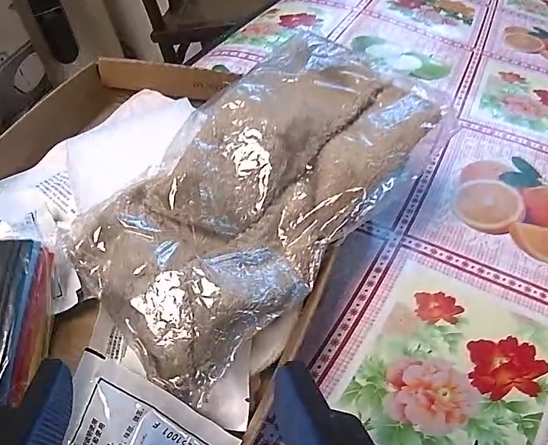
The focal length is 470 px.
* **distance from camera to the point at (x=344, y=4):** 43.1 centimetres.
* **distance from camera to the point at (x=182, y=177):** 19.5 centimetres.
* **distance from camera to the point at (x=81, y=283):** 20.3 centimetres.
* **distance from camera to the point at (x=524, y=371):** 18.7 centimetres.
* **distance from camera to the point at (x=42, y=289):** 19.1 centimetres.
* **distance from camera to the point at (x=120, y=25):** 198.3 centimetres.
